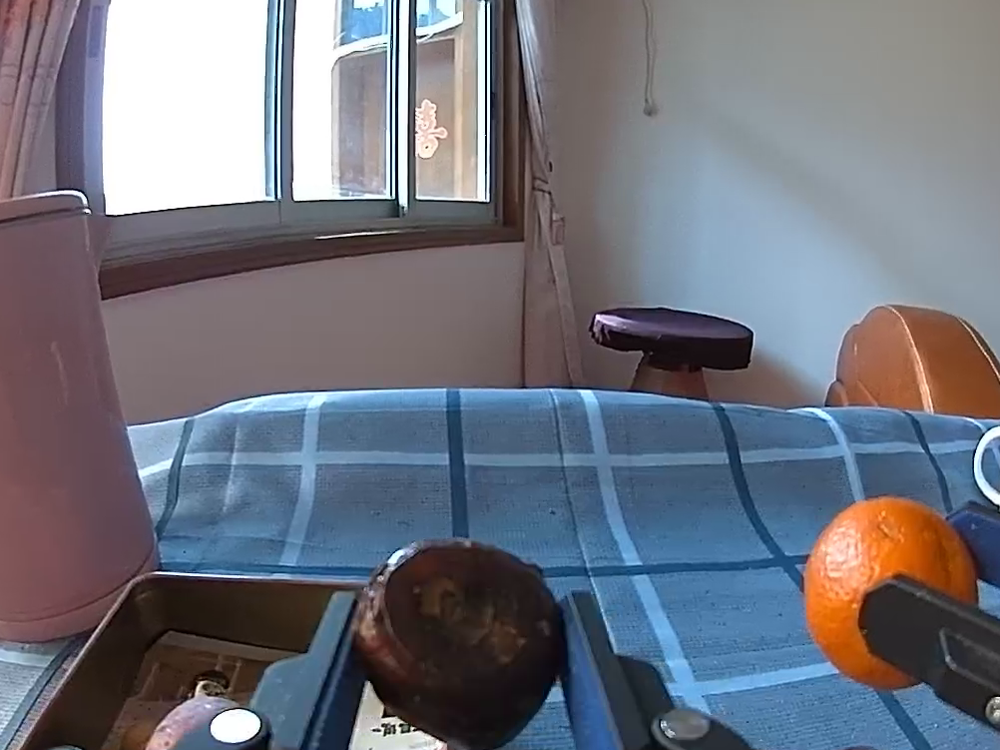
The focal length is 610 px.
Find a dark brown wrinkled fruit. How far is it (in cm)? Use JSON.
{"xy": [460, 652], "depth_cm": 10.0}
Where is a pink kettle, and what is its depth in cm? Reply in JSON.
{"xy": [1, 412], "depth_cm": 23.9}
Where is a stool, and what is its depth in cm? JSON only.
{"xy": [670, 348], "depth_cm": 198.0}
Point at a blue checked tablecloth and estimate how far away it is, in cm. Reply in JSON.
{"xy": [530, 472], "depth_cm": 42.3}
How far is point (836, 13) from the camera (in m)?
1.626
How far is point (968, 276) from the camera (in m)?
1.765
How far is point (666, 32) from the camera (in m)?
2.016
